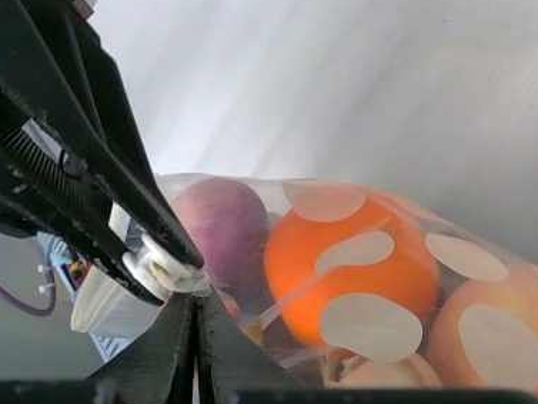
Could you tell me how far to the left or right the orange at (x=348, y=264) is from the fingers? right by 0.055 meters
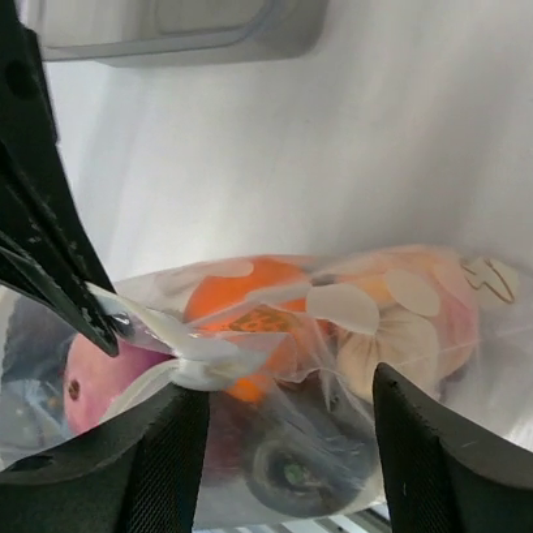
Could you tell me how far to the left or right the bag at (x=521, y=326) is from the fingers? right by 0.141 meters
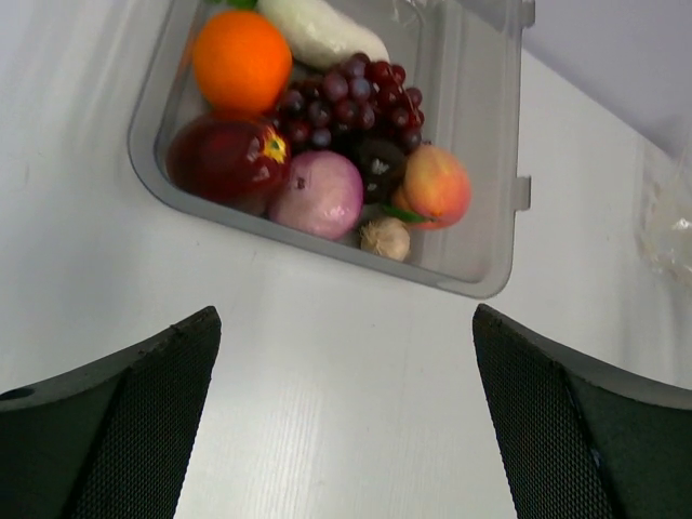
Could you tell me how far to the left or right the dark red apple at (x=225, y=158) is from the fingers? left by 0.076 meters
